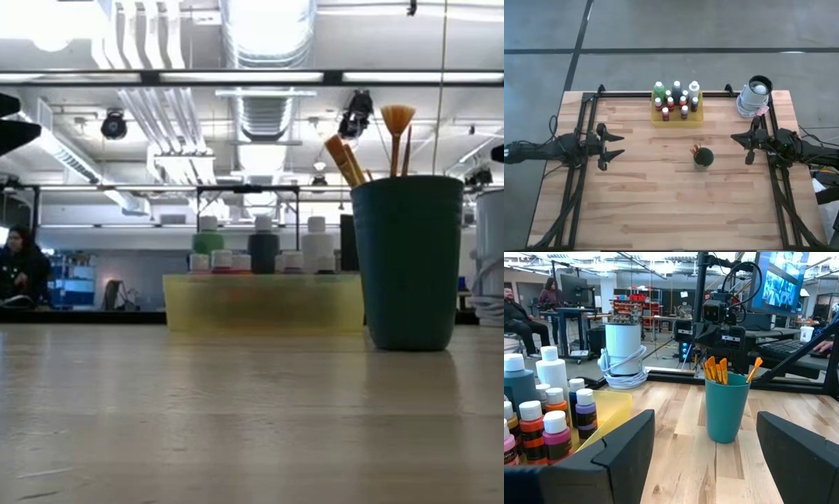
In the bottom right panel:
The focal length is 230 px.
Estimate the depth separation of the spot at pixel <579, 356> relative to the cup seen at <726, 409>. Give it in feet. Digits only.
9.9
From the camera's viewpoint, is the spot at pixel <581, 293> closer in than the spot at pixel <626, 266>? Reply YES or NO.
YES
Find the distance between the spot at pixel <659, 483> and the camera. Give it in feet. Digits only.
1.1
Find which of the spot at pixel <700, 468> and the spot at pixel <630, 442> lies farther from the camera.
spot at pixel <700, 468>
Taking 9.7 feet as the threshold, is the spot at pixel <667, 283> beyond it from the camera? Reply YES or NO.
YES
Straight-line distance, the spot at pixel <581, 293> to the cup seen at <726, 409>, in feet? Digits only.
13.7
